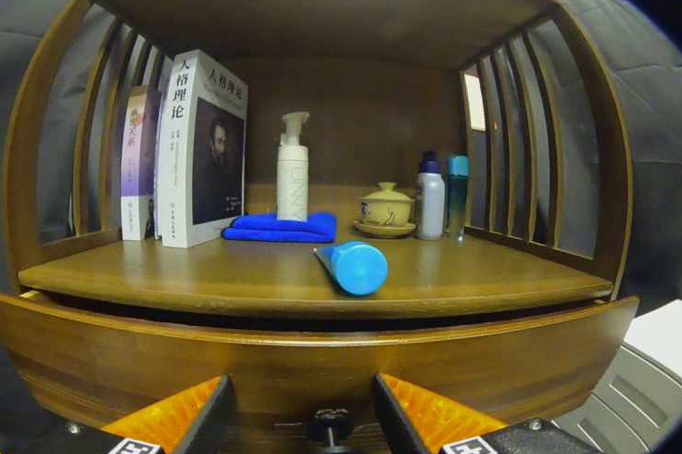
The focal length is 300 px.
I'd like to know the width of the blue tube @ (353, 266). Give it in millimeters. 36 mm
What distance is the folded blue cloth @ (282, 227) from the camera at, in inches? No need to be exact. 14 in
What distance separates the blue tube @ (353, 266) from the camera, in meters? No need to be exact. 0.17 m
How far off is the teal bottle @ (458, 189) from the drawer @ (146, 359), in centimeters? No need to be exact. 45 cm
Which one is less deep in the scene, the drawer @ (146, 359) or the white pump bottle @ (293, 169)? the drawer
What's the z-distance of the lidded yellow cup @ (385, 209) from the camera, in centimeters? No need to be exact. 39 cm
